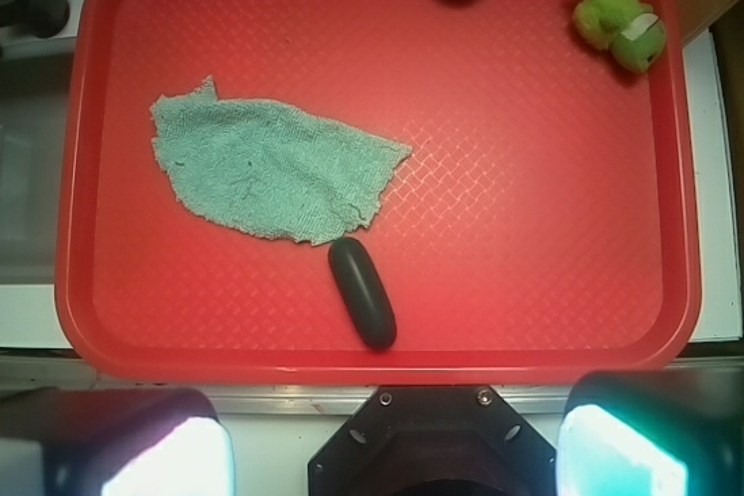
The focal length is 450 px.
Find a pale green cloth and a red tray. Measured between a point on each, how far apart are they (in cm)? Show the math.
Pale green cloth: at (267, 170), depth ≈ 29.1 cm
Red tray: at (102, 327), depth ≈ 28.5 cm
Difference in the image plane ≈ 15.0 cm
Depth difference = 29.1 − 28.5 = 0.6 cm
Straight-line distance = √(difference in the image plane² + depth difference²) = √(15.0² + 0.6²) = 15.0 cm
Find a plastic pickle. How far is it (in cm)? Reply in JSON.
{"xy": [363, 294], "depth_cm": 26.8}
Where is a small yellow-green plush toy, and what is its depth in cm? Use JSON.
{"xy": [618, 18], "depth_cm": 27.8}
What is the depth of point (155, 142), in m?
0.29
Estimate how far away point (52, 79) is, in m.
0.31
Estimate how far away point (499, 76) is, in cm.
29.7
